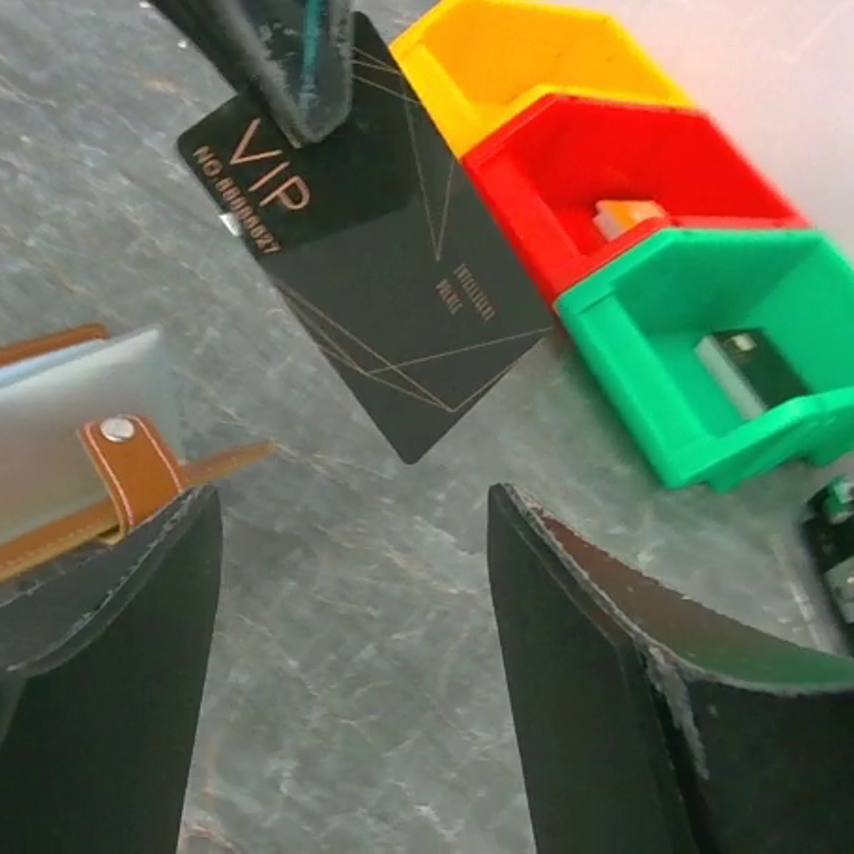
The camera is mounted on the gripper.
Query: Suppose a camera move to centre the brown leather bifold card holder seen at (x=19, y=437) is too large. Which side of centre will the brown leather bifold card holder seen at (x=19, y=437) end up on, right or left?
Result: Right
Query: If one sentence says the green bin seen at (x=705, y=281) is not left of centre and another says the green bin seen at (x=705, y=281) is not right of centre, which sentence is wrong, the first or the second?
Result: The second
